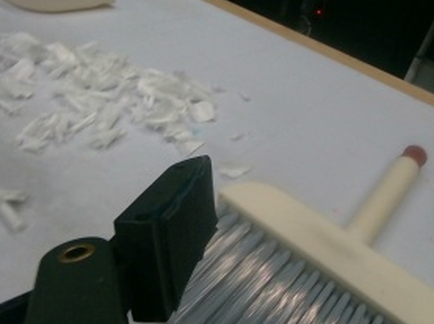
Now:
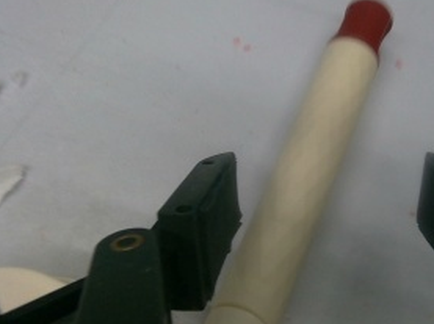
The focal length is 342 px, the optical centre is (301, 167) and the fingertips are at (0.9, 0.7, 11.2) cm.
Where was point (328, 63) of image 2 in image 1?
[397, 164]
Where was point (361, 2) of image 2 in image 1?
[413, 146]
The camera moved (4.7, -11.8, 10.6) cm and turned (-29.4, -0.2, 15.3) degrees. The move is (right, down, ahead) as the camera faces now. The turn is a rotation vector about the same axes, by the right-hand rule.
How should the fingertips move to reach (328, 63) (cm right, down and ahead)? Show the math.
Same point in image 1: (397, 164)
Lens distortion: small
Corrected for the turn = (397, 164) rotated by (29.4, 0.2, -15.3) degrees = (384, -60)
Shift in y = -60 - 63 = -123 px
Pixels from centre = -60 - 167 = -227 px
Depth = (focal length * move down - pixels from centre * move ahead) / shift = (342 * (-11.8) - (-227) * 10.6) / (-123) = (-4035.6 - (-2406.2)) / (-123) = -1629.4 / (-123) = 13.2 cm
Right of the camera = (x - centre x) * depth / focal length = (328 - 301) * 13.2 / 342 = 1.0 cm
Down from the camera = (y - centre y) * depth / focal length = (63 - 167) * 13.2 / 342 = -4.0 cm
Offset = (right, down, depth) - fingertips = (1.0, -4.0, 13.2) - (0.9, 0.7, 11.2) = (0.1, -4.7, 2.0) cm
If I closed now, would that point be between the fingertips? no
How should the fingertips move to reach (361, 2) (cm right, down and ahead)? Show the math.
Same point in image 1: (413, 146)
Lens distortion: small
Corrected for the turn = (413, 146) rotated by (29.4, 0.2, -15.3) degrees = (400, -91)
Shift in y = -91 - 2 = -93 px
Pixels from centre = -91 - 167 = -258 px
Depth = (focal length * move down - pixels from centre * move ahead) / shift = (342 * (-11.8) - (-258) * 10.6) / (-93) = (-4035.6 - (-2734.8)) / (-93) = -1300.8 / (-93) = 14.0 cm
Right of the camera = (x - centre x) * depth / focal length = (361 - 301) * 14.0 / 342 = 2.5 cm
Down from the camera = (y - centre y) * depth / focal length = (2 - 167) * 14.0 / 342 = -6.8 cm
Offset = (right, down, depth) - fingertips = (2.5, -6.8, 14.0) - (0.9, 0.7, 11.2) = (1.6, -7.5, 2.8) cm
If I closed now, would that point be between the fingertips? no
